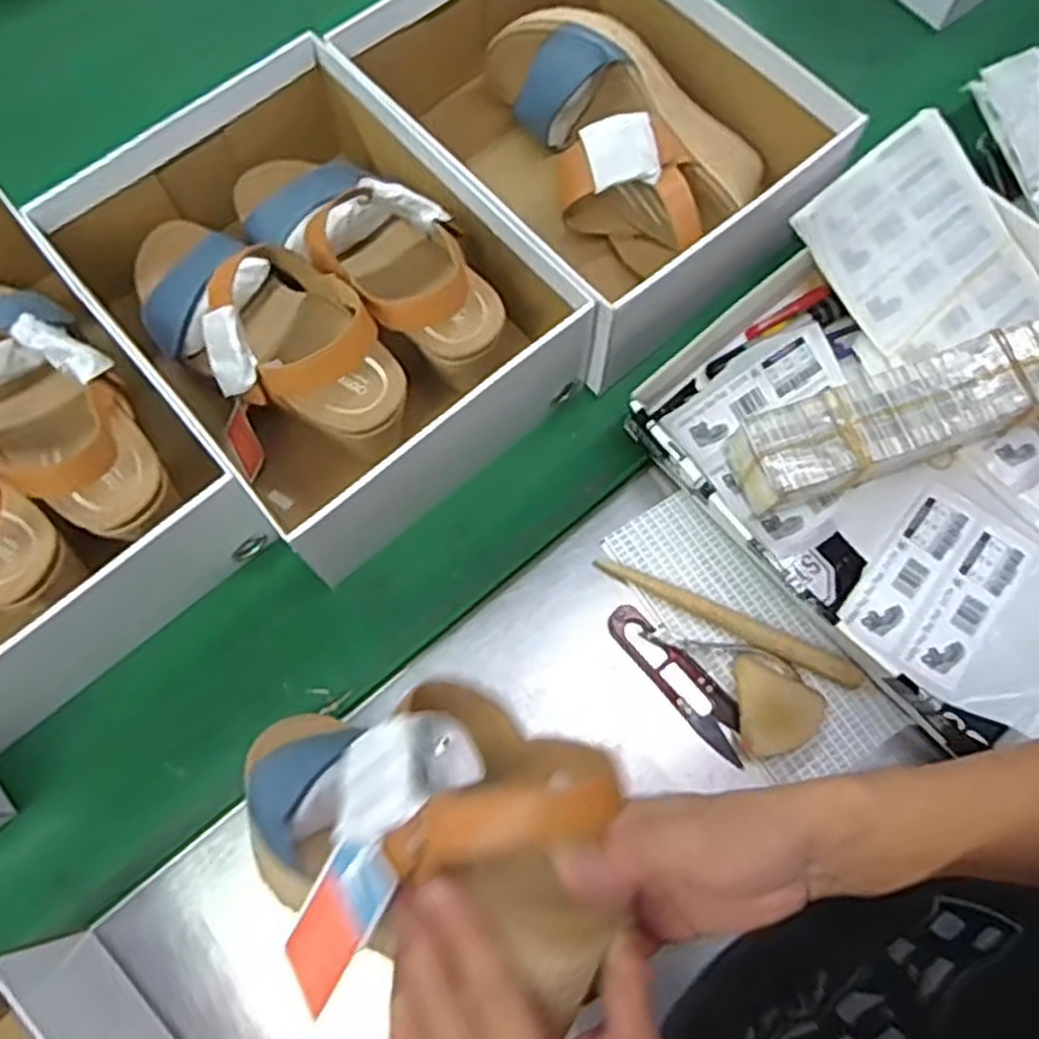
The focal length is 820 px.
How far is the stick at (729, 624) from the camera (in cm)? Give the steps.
Endpoints: (594, 560), (864, 683)
Actual size: about 19.0 cm
Size in pixels = sqrt((864 - 594)^2 + (683 - 560)^2) = 297 px
Distance = focal length * actual size / size in pixels = 820 * 19.0 / 297 = 52.5 cm
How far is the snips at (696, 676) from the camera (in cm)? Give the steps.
Endpoints: (608, 626), (742, 761)
Actual size: about 12.0 cm
Size in pixels = sqrt((742 - 608)^2 + (761 - 626)^2) = 190 px
Distance = focal length * actual size / size in pixels = 820 * 12.0 / 190 = 51.8 cm
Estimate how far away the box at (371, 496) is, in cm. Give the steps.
Endpoints: (187, 107), (479, 472)
Actual size: about 31.7 cm
Size in pixels = sqrt((479 - 187)^2 + (472 - 107)^2) = 467 px
Distance = focal length * actual size / size in pixels = 820 * 31.7 / 467 = 55.7 cm
